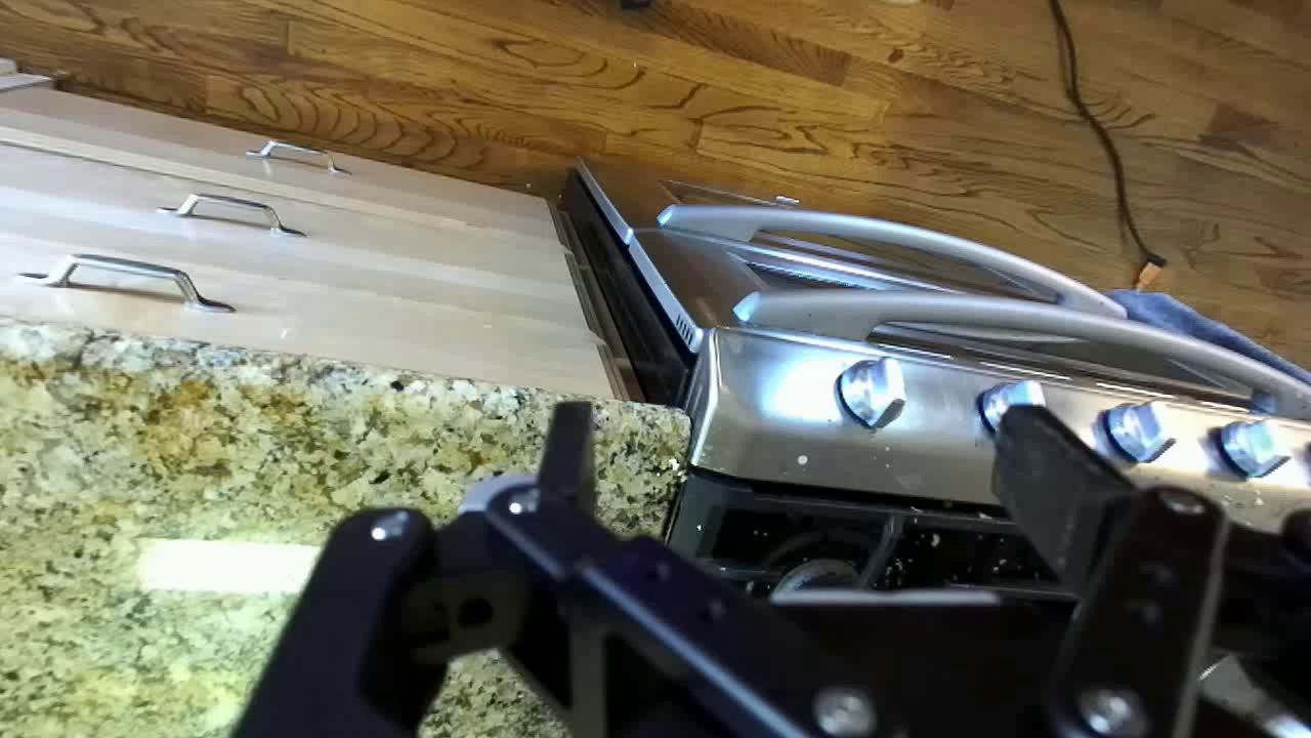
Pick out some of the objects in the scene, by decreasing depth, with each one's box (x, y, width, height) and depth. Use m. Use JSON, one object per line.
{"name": "black power cord", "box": [1049, 0, 119, 289], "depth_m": 1.741}
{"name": "beige drawer cabinet", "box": [0, 88, 555, 153], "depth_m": 0.870}
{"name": "beige drawer cabinet", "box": [0, 145, 591, 191], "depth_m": 0.644}
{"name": "stainless steel stove", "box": [563, 163, 748, 429], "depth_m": 0.549}
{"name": "beige drawer cabinet", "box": [0, 233, 612, 164], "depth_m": 0.519}

